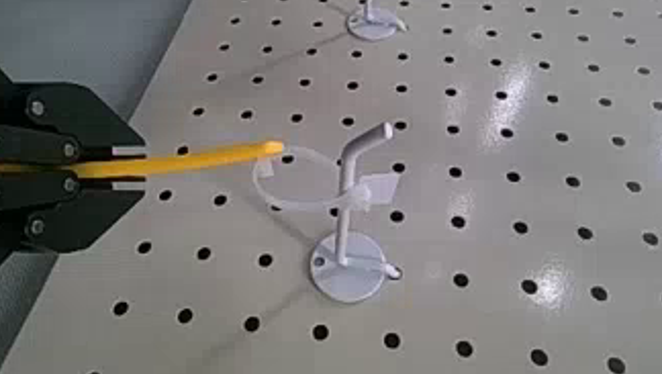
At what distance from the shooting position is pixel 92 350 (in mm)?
181

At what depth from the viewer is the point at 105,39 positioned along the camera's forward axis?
1.111 ft

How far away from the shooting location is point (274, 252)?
20.4cm

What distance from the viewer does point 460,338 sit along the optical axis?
7.14 inches

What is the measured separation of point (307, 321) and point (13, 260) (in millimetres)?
169

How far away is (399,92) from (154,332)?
0.585 ft

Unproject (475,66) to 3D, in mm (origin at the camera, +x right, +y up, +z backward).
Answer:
(88, 74, -269)

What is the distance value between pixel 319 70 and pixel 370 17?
56 mm

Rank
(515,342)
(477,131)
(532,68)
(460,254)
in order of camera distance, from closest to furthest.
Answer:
(515,342), (460,254), (477,131), (532,68)

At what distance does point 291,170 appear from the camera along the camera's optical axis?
0.229m

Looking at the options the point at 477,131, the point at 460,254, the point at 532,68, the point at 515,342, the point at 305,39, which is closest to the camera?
the point at 515,342

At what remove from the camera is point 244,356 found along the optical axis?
0.587 ft

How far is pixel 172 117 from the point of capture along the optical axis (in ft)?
0.826

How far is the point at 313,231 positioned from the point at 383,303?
0.046 m

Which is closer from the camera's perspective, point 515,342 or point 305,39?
point 515,342

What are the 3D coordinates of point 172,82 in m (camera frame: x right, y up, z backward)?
(-0.098, 0.065, -0.269)

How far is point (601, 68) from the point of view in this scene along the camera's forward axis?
0.873 feet

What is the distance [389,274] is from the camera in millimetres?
196

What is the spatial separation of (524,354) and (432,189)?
0.083 meters

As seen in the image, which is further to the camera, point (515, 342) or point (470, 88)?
point (470, 88)

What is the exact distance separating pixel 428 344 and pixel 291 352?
0.055 metres

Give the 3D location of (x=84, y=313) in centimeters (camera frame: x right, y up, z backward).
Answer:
(-10.6, -5.4, -18.9)

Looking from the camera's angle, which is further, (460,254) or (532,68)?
(532,68)
